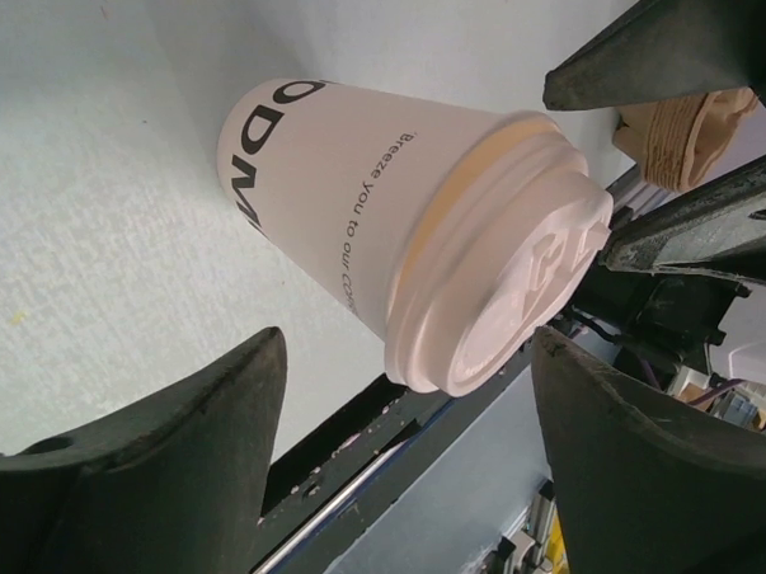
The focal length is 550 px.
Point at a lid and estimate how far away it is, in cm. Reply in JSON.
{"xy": [471, 310], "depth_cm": 13.8}
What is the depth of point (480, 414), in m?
0.521
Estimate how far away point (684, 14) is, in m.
0.165
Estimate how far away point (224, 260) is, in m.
0.233
